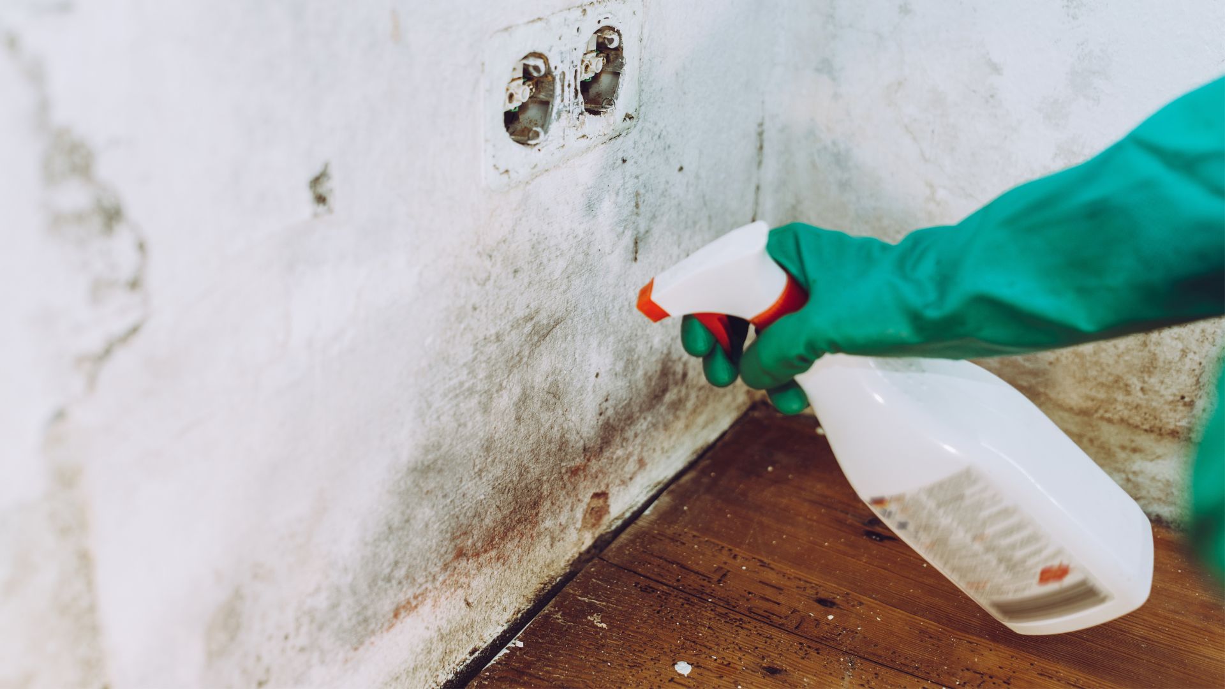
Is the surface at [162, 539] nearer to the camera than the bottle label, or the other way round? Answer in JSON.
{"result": "surface at [162, 539]"}

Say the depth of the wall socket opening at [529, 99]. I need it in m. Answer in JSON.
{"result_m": 0.677}

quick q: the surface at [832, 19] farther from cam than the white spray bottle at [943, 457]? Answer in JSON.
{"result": true}

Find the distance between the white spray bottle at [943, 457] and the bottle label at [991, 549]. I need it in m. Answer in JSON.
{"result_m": 0.060}

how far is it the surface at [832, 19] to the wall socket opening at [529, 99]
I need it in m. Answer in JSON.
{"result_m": 0.285}

